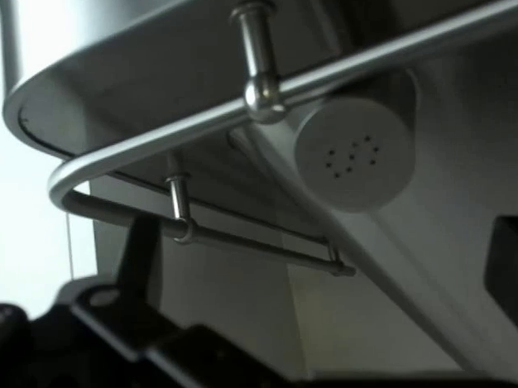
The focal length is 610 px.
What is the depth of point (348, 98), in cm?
17.7
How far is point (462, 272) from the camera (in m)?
0.260
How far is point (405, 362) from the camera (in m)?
0.598
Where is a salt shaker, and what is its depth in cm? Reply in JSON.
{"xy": [354, 158], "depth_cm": 18.7}
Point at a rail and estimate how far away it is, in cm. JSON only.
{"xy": [501, 13], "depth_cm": 15.3}
